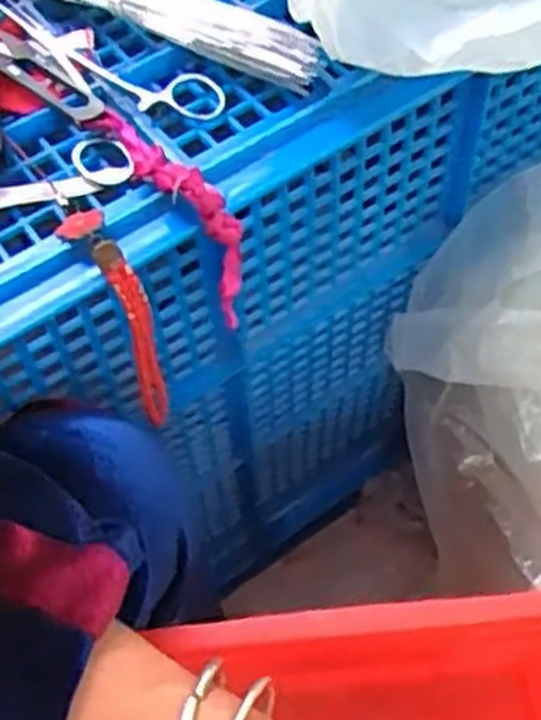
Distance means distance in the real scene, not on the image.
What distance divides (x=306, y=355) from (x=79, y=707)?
35.8cm

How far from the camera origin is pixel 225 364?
546 millimetres

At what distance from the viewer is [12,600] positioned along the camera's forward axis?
30.7 cm

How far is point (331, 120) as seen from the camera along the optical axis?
1.468ft

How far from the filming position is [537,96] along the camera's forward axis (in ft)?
1.83

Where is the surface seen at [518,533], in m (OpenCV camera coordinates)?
(0.156, 0.109, 0.560)

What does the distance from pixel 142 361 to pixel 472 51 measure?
0.723ft

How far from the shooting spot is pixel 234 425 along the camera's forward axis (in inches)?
24.83

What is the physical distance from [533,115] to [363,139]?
15.6 centimetres

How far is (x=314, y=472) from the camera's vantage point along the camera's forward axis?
81.5 cm

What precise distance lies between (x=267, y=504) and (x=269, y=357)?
27.7 cm

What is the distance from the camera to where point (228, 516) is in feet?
2.45

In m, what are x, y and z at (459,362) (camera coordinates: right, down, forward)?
(0.113, 0.002, 0.539)

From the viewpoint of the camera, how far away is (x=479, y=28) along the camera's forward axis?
0.44m

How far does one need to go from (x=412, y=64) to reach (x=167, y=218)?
141 millimetres

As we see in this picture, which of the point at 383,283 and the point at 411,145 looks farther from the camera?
the point at 383,283

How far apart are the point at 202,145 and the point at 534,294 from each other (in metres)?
0.23

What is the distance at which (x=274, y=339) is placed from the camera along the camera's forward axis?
0.57 meters

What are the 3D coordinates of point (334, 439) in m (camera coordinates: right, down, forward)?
(0.057, 0.072, 0.796)
